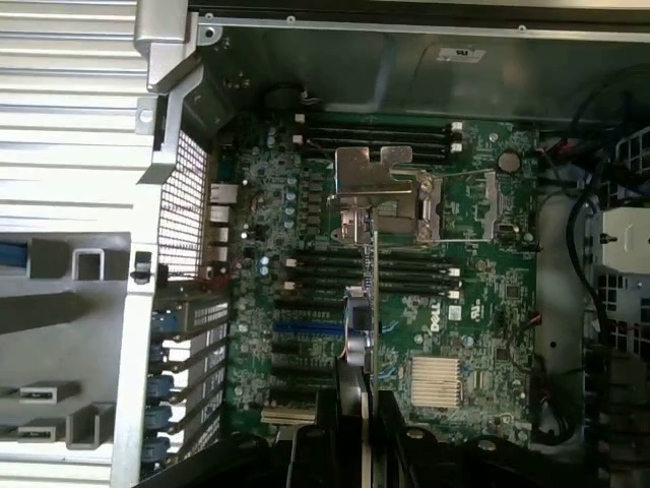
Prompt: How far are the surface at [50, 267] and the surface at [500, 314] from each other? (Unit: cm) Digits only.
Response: 43.2

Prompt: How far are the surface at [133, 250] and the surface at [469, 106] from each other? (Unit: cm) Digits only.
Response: 30.5

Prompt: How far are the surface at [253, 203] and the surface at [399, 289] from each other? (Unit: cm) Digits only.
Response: 16.0

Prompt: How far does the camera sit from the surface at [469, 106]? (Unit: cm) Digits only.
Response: 36.1

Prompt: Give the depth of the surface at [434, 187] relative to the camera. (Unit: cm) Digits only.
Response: 37.3

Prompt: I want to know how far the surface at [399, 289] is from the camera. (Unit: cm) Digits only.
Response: 37.4

